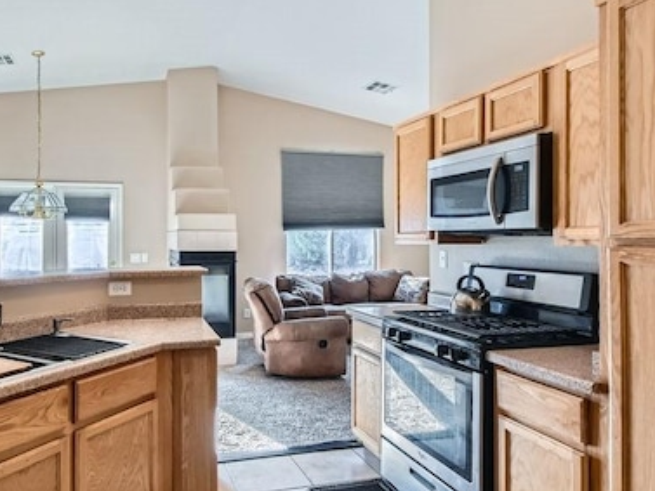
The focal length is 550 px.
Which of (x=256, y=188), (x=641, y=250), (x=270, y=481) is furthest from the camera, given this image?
(x=256, y=188)

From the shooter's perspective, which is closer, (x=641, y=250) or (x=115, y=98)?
(x=641, y=250)

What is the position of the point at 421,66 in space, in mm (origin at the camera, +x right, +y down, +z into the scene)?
(898, -1792, 5686)

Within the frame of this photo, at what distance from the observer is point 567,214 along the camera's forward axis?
2406 millimetres

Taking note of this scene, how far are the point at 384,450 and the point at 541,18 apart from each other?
2.39m

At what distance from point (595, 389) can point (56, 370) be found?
173cm

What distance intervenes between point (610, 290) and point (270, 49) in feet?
15.2

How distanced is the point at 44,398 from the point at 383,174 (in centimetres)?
669

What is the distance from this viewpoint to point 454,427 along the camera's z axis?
97.3 inches

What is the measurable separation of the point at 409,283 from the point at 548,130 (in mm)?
4934

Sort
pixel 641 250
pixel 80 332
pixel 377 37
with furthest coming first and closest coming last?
pixel 377 37
pixel 80 332
pixel 641 250

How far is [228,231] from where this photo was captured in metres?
6.11

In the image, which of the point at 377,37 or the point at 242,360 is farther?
the point at 242,360

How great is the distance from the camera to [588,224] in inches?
90.2

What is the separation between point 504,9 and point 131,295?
8.49 feet

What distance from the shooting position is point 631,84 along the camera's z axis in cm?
162

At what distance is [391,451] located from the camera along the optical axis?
3.00m

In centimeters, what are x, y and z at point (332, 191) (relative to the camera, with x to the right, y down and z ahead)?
(3, -75, 775)

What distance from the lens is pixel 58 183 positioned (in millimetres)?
6220

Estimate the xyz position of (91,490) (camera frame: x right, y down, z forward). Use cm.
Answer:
(-88, 91, 193)

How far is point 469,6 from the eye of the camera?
349cm

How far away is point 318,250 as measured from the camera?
7716 mm

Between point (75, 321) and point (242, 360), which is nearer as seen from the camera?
point (75, 321)
